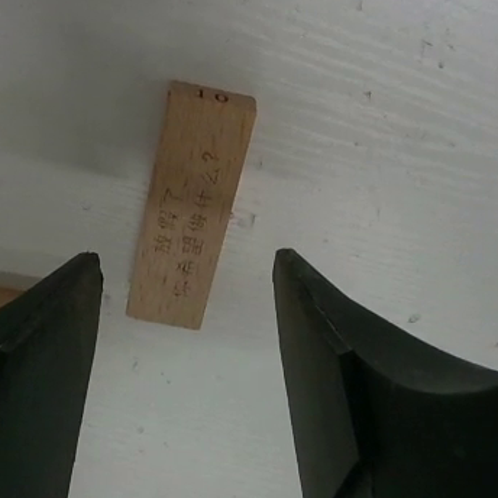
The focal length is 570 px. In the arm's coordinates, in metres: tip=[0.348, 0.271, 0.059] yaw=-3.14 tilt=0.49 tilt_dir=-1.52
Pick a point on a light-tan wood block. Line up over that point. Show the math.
Light-tan wood block: at (209, 122)
Going straight down, the gripper lands at: (191, 228)
Error right in the picture ≈ 0.005 m
Error up in the picture ≈ 0.032 m
Picture right, in the arm's axes = (cos(yaw), sin(yaw)) = (cos(-3.14), sin(-3.14)) = (-1.000, -0.002)
Picture up, in the arm's axes = (-sin(yaw), cos(yaw)) = (0.002, -1.000)
Move = error right * picture right + error up * picture up = 0.005 * (-1.000, -0.002) + 0.032 * (0.002, -1.000) = (-0.005, -0.032) m
Goal = tip + move = (0.348, 0.271) + (-0.005, -0.032) = (0.343, 0.239) m
Distance to move = sqrt((-0.005)^2 + (-0.032)^2) = 0.032 m
Lined up to begin with (within 0.02 m)? 0.032 >= 0.02, so no
